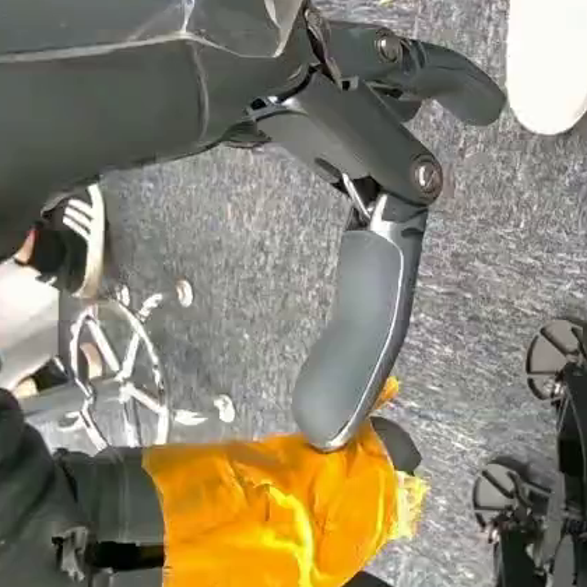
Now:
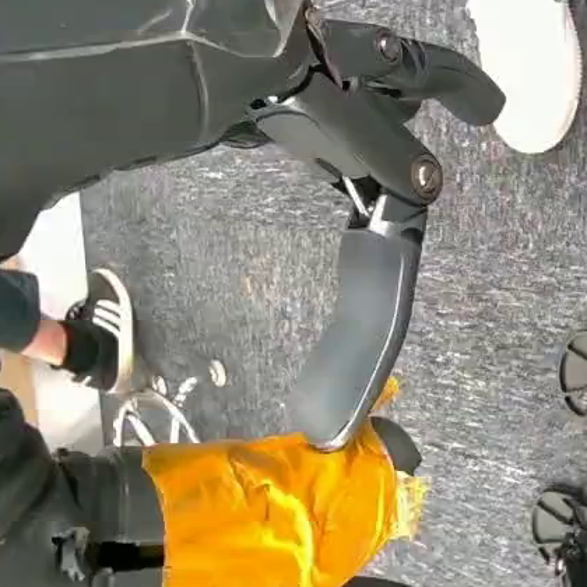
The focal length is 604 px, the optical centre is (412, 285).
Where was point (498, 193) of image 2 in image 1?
[499, 167]
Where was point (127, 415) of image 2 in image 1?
[87, 320]
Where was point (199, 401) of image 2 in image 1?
[161, 318]
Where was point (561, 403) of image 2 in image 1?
[522, 383]
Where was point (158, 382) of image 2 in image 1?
[122, 291]
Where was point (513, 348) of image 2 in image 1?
[486, 322]
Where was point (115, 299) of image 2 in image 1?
[88, 202]
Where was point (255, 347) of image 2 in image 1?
[226, 274]
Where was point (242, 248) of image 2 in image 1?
[228, 172]
